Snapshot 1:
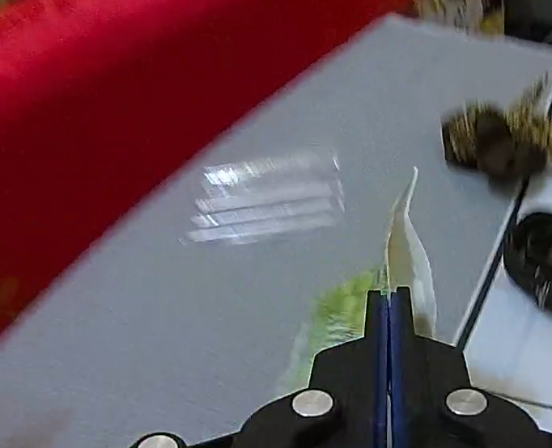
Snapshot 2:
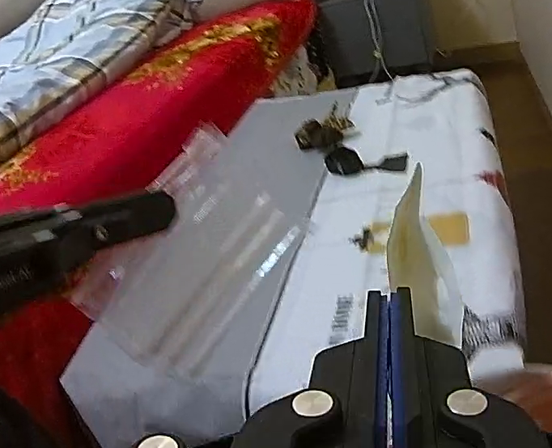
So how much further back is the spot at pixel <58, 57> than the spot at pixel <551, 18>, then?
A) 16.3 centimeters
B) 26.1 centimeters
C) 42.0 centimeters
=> B)
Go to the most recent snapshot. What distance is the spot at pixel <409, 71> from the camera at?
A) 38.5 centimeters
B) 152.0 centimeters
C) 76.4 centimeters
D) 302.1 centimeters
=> B)
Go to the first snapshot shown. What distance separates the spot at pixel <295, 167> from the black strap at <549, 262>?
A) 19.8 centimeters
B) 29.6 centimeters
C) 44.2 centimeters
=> A)
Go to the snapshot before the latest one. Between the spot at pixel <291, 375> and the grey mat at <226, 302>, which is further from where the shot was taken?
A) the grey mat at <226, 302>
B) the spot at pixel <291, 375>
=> A)
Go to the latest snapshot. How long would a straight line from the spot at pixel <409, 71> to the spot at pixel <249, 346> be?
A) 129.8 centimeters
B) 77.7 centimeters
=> A)
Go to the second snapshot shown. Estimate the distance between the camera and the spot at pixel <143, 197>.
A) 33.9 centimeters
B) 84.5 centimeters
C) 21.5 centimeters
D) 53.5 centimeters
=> C)
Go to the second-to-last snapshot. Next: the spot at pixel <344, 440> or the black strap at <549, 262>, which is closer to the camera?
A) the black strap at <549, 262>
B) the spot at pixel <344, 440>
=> B)
